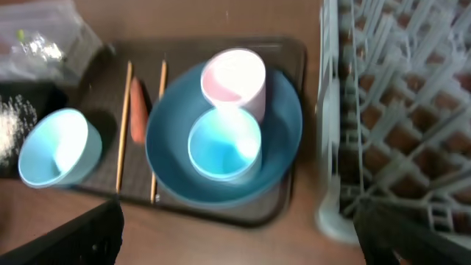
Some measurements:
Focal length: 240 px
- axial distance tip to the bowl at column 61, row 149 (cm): 27.4
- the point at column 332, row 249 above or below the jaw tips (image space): below
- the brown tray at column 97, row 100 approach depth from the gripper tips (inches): 13.5
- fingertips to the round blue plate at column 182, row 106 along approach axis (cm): 26.1
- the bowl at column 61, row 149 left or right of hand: left
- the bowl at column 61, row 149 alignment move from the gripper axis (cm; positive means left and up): +29.0, -12.2
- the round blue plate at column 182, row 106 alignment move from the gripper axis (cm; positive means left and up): +7.7, -4.1
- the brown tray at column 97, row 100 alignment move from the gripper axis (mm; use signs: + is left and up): +250, -57
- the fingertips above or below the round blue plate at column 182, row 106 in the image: below
